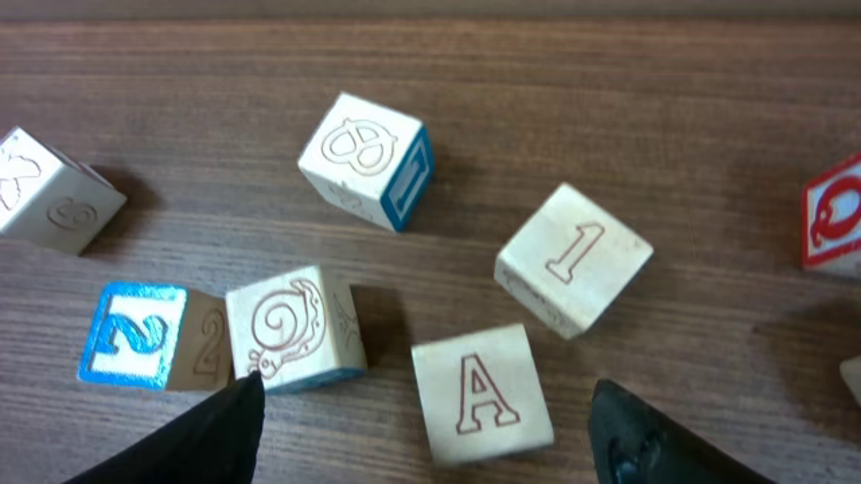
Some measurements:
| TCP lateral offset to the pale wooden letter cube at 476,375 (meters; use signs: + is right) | 0.013 |
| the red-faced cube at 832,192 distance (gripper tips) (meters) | 0.136 |
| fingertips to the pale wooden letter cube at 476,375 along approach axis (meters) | 0.015 |
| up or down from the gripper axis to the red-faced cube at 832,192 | up |
